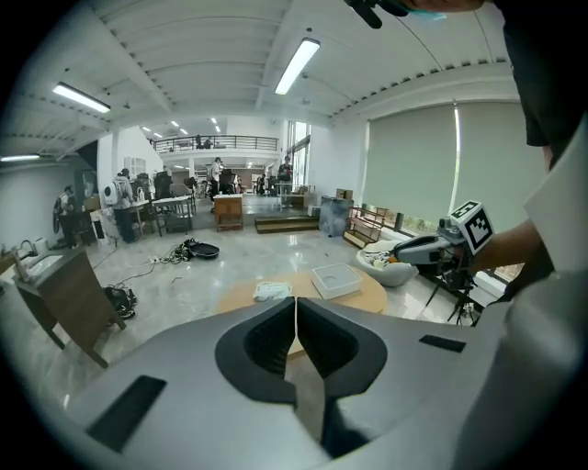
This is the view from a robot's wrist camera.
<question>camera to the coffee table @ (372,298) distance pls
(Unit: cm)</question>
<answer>Roughly 72.7 centimetres</answer>
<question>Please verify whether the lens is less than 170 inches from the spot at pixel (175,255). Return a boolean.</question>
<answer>True</answer>
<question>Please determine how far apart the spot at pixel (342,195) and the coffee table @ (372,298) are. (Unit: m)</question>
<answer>Roughly 2.771 metres</answer>
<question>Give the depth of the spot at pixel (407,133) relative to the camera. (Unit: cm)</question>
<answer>Roughly 164.9 centimetres</answer>
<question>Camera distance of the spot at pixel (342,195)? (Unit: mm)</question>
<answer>Roughly 3114 millimetres</answer>
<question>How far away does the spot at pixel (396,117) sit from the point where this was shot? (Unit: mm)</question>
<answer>Roughly 1726 millimetres</answer>
